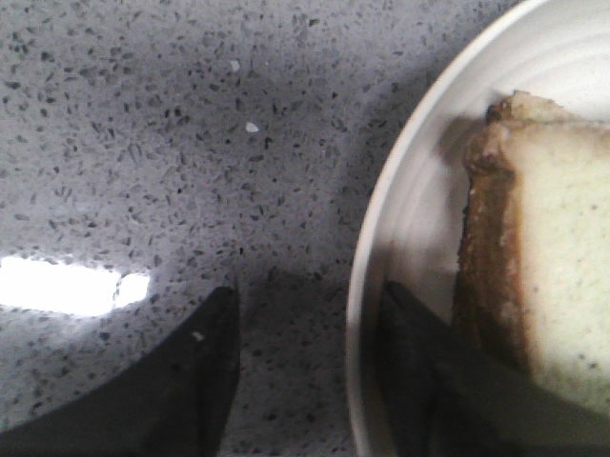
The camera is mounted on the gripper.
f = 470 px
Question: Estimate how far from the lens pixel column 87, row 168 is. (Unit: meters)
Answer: 0.127 m

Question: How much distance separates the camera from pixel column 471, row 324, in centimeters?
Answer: 11.3 cm

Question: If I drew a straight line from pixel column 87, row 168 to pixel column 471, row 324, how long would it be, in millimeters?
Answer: 107 mm

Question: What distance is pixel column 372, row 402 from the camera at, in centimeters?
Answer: 11.5 cm

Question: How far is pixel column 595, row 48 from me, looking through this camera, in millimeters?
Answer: 142 mm

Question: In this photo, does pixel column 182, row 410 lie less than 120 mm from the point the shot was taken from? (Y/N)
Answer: Y

